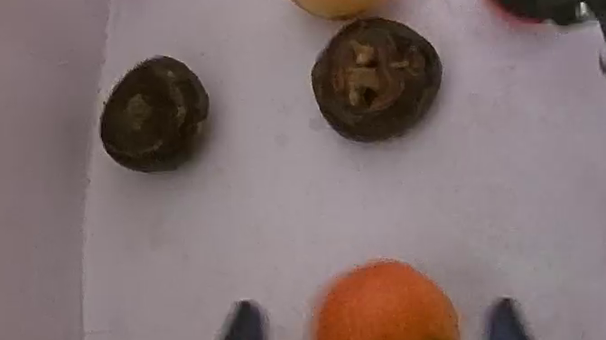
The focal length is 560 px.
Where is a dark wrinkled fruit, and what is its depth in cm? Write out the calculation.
Pixel: (377, 75)
Edge pixels: (337, 130), (413, 31)
Size in the image = sqrt((413 - 337)^2 + (130 - 31)^2) = 125 px
Physical size ≈ 3.8 cm
Depth = focal length * physical size / size in the image = 560 * 3.8 / 125 = 17.0 cm
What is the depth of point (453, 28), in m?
0.183
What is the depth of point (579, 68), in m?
0.177
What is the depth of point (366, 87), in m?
0.159
